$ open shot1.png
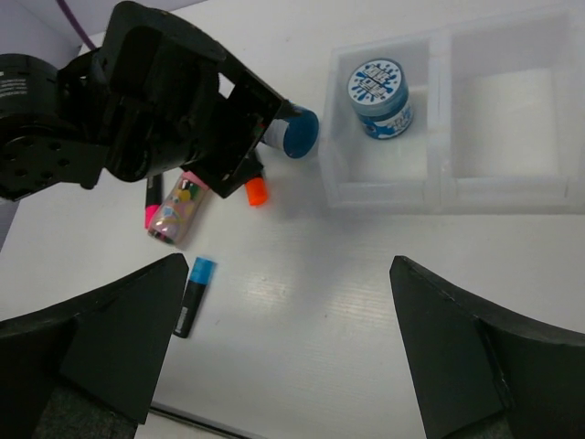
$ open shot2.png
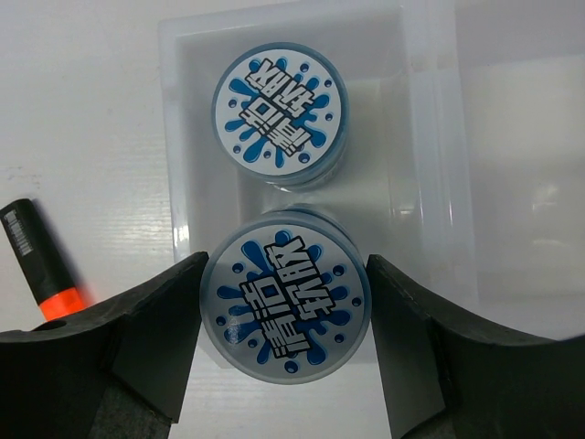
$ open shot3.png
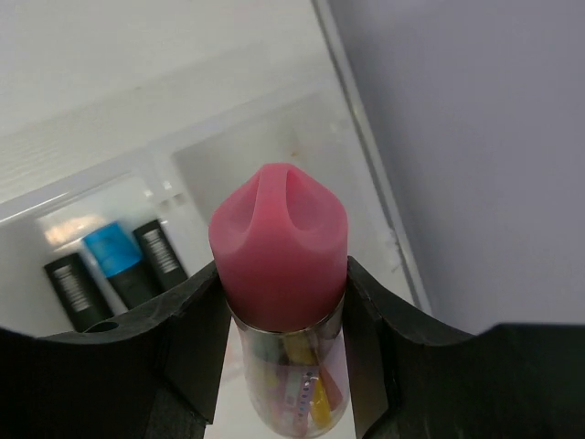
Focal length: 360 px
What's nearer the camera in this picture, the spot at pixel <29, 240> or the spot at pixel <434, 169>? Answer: spot at pixel <29, 240>
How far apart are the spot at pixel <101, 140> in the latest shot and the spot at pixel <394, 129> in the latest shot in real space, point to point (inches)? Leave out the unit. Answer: 9.6
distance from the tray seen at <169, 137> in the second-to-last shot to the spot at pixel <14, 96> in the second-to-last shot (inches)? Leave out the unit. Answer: 7.1
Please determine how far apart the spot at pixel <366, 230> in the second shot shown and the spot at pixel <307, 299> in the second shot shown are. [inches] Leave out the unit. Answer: 4.5
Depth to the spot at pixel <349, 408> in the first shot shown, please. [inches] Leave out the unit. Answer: 14.2
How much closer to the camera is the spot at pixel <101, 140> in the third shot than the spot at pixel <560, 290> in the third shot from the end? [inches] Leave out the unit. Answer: 2.7
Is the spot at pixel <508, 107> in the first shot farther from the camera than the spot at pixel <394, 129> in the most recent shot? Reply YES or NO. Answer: YES
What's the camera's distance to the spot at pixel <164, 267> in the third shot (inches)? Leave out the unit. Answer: 10.3
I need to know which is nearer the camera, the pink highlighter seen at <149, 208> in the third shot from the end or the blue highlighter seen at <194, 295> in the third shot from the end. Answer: blue highlighter
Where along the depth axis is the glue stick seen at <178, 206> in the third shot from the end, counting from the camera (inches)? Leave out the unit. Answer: 19.4
